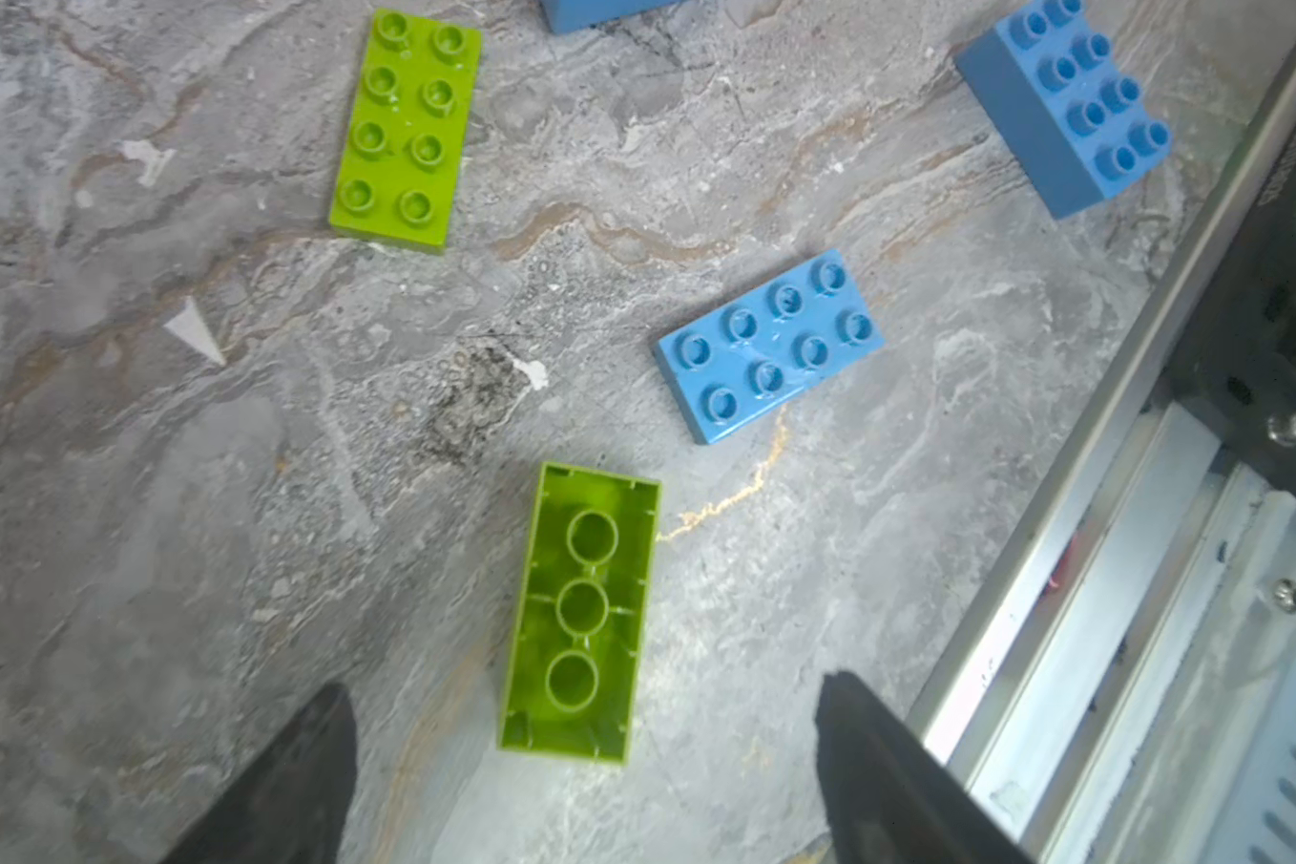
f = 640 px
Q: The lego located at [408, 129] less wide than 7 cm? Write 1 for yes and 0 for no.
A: 1
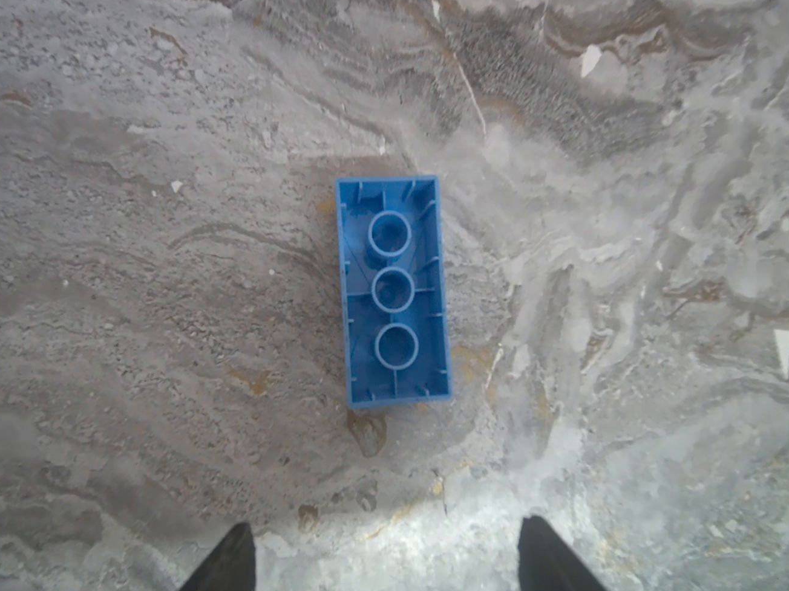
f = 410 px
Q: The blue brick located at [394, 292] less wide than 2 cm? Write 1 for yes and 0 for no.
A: 0
